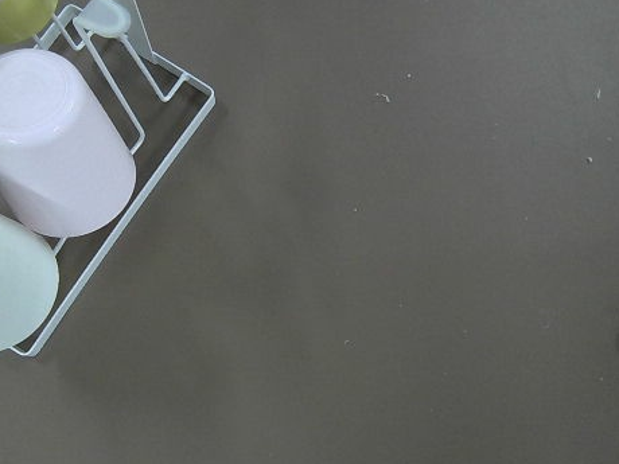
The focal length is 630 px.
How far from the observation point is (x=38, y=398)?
16.05 inches

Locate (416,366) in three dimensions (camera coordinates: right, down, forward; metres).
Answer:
(0.074, 0.093, 0.433)

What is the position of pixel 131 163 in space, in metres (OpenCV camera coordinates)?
(-0.105, -0.040, 0.367)

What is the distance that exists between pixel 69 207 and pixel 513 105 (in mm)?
334

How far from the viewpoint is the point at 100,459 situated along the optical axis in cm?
40.2

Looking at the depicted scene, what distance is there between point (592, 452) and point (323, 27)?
1.191ft

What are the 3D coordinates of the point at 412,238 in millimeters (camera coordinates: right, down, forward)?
(74, 5, 455)

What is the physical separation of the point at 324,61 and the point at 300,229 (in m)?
0.13

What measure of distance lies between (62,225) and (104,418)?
0.15 metres

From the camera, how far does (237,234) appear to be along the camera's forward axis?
17.55 inches

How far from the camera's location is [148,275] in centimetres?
43.4

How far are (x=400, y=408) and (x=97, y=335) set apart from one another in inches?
8.39

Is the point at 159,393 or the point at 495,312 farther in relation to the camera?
the point at 495,312

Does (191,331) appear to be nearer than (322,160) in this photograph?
Yes

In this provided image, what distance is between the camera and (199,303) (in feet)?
1.42

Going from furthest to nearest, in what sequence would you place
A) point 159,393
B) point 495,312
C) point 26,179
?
point 495,312
point 159,393
point 26,179

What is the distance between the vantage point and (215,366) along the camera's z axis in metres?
0.42

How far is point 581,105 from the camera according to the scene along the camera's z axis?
0.49 m

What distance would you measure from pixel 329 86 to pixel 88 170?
21.8 centimetres

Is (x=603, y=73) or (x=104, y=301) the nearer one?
(x=104, y=301)

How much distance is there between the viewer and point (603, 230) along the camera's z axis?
46.8 cm

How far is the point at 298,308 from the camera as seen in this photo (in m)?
0.44

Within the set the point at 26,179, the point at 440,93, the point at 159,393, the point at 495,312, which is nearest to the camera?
the point at 26,179
